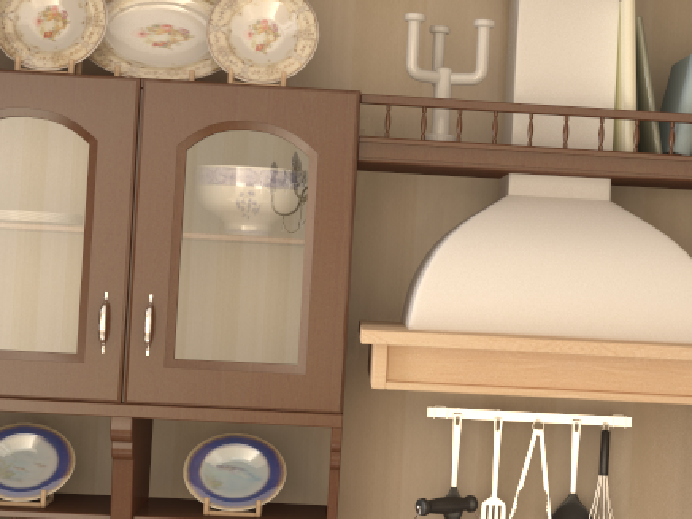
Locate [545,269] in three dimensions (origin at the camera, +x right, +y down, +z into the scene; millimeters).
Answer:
(367, 17, 2576)

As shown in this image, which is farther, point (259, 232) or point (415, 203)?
point (415, 203)

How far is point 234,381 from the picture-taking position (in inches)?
103

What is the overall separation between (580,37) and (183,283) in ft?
2.97

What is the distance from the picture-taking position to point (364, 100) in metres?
2.66

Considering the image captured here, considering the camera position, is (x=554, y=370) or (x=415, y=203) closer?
(x=554, y=370)

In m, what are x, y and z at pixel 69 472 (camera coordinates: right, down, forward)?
(-0.54, 0.41, 2.77)

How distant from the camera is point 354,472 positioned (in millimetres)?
2914

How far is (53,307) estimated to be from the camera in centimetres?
262

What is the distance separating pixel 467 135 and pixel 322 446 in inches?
27.9

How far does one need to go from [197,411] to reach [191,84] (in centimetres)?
60

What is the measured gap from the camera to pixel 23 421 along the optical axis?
2913 mm

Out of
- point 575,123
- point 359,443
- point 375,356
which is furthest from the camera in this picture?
point 359,443

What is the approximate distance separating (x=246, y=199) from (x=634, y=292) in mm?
735

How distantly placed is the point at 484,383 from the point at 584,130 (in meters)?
0.57

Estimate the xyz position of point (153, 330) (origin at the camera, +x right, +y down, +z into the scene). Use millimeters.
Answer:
(-353, 131, 2608)

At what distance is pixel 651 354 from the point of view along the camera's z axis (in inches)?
96.7

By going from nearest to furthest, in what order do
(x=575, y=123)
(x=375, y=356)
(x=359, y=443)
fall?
(x=375, y=356) → (x=575, y=123) → (x=359, y=443)

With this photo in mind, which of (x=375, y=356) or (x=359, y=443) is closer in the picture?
(x=375, y=356)

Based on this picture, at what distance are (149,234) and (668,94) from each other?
109 cm

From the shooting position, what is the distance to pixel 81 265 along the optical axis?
103 inches

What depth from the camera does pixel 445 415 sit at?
2.88 metres

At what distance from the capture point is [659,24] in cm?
292
